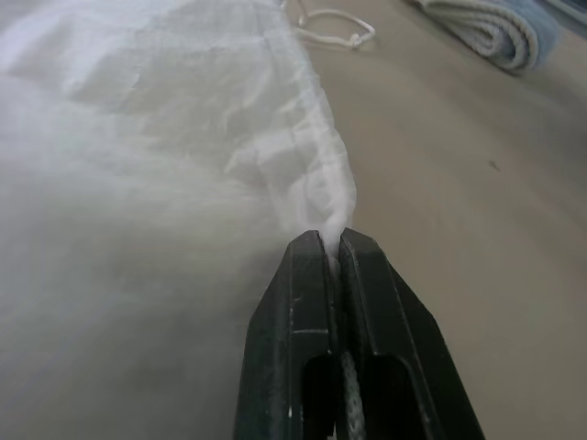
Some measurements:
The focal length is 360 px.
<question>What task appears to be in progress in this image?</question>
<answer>The gripper appears to be grasping a white cloth by its edge, possibly to move or fold it.</answer>
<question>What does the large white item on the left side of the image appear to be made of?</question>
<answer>Thin woven fabric</answer>
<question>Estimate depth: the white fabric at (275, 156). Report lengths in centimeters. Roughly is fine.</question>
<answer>12 centimeters</answer>
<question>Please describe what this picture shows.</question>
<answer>A black gripper is closed on the edge of a white cloth lying on a beige surface, with a white string and a rolled light blue item in the background.</answer>
